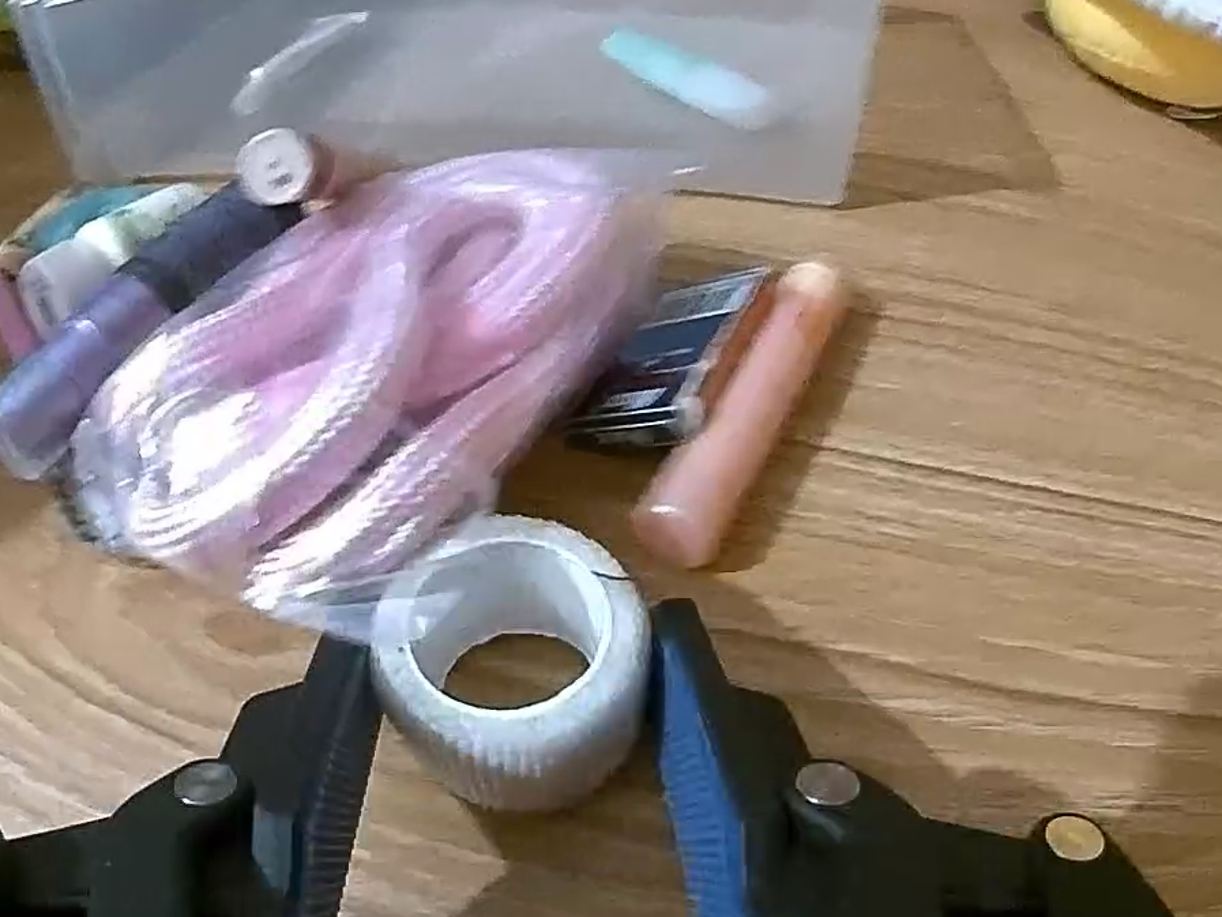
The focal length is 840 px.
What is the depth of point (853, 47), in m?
0.182
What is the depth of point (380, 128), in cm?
23.3
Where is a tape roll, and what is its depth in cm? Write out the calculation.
Location: (504, 574)
Edge pixels: (416, 749), (627, 576)
Span in pixels = sqrt((627 - 416)^2 + (749 - 576)^2) = 273 px
Physical span ≈ 3.7 cm
Depth = focal length * physical span / span in pixels = 840 * 3.7 / 273 = 11.4 cm
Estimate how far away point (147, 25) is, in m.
0.214
